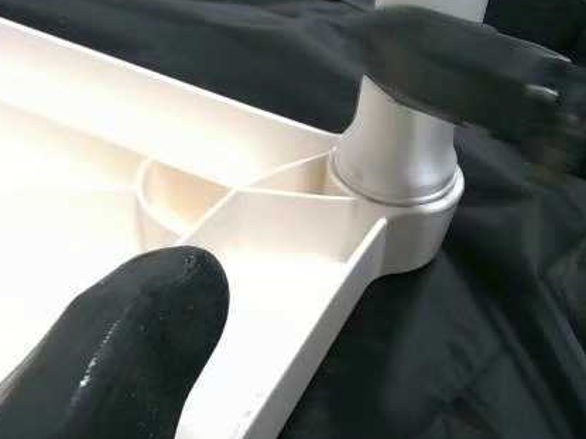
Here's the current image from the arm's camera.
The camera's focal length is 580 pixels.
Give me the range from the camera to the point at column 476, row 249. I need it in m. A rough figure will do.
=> 0.26
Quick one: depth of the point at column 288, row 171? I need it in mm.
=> 218
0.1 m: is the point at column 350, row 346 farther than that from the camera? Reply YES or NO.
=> YES
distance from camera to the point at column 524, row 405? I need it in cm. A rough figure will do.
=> 20
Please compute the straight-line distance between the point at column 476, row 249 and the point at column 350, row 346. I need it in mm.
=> 87
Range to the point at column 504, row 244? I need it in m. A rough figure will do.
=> 0.27
